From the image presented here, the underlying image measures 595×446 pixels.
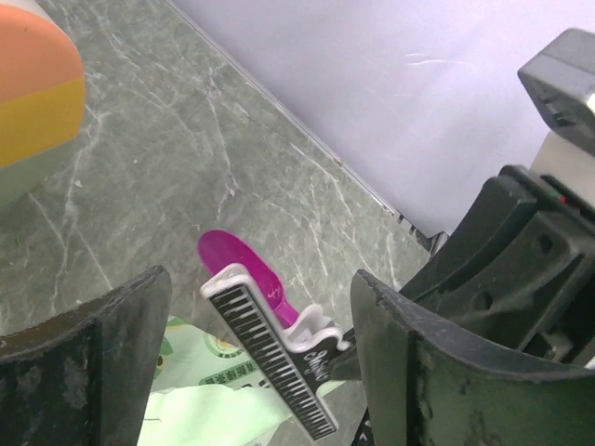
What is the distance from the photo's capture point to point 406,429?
3.31 inches

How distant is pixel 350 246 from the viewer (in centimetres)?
63.0

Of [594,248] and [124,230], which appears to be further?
[124,230]

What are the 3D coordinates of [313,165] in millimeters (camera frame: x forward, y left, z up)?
(668, -26, 94)

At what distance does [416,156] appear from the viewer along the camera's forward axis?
0.687 meters

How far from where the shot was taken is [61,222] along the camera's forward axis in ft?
1.406

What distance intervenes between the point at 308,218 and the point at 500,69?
1.082 ft

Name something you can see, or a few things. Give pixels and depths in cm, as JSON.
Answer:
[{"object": "bag clip", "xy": [278, 363], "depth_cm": 18.9}]

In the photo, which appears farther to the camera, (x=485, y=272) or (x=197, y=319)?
(x=197, y=319)

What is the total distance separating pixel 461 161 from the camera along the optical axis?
0.655 metres

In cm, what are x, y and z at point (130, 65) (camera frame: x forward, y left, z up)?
(56.9, 24.3, 22.9)

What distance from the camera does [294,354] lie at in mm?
188

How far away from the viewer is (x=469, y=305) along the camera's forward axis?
17.7cm

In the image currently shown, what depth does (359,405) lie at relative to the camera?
516mm

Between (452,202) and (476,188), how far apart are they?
0.161 ft

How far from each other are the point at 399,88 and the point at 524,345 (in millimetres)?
525

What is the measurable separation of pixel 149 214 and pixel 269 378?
34.7 centimetres

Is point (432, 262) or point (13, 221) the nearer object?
point (432, 262)
